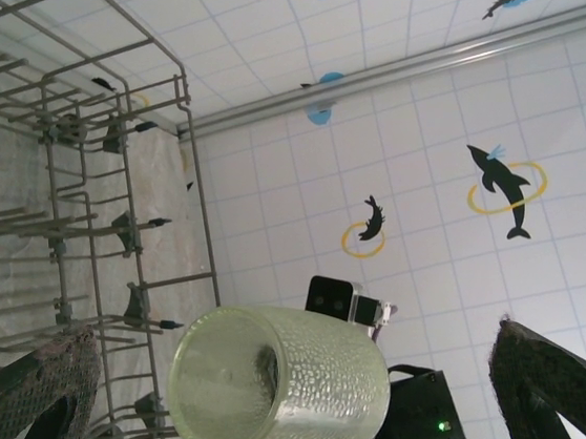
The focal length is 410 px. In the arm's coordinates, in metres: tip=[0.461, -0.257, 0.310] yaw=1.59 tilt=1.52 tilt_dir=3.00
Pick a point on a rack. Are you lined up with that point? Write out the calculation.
Rack: pixel (13, 98)
Spot straight below the gripper: left of the picture
Error right in the picture ≈ -0.018 m, ignoring height (the point only appears right of the landing spot because of the viewpoint)
Error up in the picture ≈ 0.303 m
Picture right, in the arm's axes = (cos(yaw), sin(yaw)) = (cos(1.59), sin(1.59)) = (-0.019, 1.000)
Picture up, in the arm's axes = (-sin(yaw), cos(yaw)) = (-1.000, -0.019)
Move = error right × picture right + error up × picture up = -0.018 × (-0.019, 1.000) + 0.303 × (-1.000, -0.019) = (-0.303, -0.024) m
Goal = tip + move = (0.461, -0.257) + (-0.303, -0.024) = (0.158, -0.281) m
Length of the move = √((-0.303)² + (-0.024)²) = 0.304 m
Lined up (within 0.02 m)? 0.304 ≥ 0.02, so no
